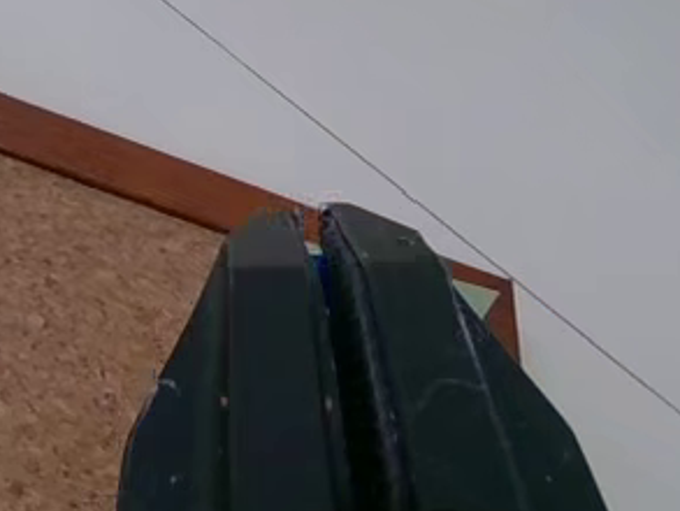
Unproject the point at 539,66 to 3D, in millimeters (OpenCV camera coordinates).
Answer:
(76, -73, 355)

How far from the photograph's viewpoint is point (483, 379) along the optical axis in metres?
0.071

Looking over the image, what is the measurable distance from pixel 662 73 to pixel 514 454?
363 mm

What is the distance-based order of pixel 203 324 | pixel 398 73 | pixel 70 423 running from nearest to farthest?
pixel 203 324, pixel 70 423, pixel 398 73

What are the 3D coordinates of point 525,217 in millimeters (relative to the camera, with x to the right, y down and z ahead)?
(56, -12, 288)

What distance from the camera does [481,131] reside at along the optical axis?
309mm

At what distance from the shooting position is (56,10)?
0.256 m

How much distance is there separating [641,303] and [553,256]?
29 mm

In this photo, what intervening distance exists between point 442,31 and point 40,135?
18.4 centimetres

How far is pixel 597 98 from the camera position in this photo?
356 mm

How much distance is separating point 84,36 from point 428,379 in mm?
215

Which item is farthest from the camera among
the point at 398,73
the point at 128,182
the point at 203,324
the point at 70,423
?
the point at 398,73

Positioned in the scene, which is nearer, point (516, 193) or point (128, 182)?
point (128, 182)

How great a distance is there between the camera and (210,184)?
21.8 cm

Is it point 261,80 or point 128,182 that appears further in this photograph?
point 261,80

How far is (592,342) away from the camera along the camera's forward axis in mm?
264

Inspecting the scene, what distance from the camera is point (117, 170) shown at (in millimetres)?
208

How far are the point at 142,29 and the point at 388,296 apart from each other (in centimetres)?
21.5

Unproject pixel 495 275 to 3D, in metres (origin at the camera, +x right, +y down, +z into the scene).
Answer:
(0.039, 0.005, 0.242)

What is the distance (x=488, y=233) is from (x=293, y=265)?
0.202 meters

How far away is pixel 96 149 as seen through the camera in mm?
209

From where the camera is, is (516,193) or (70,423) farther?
(516,193)

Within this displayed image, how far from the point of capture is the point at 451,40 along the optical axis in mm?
340
